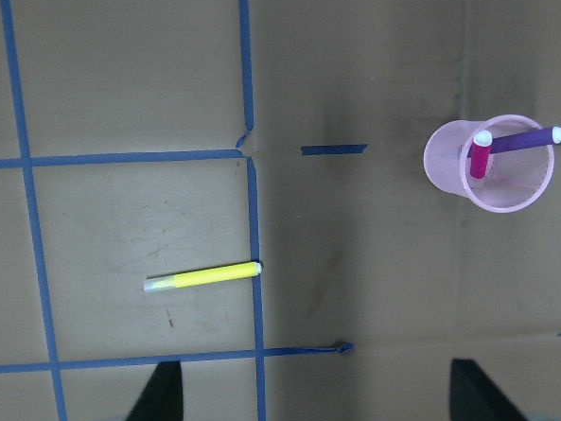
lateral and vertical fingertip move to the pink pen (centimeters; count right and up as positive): (16.0, 9.3)
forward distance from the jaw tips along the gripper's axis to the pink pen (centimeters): 22.9
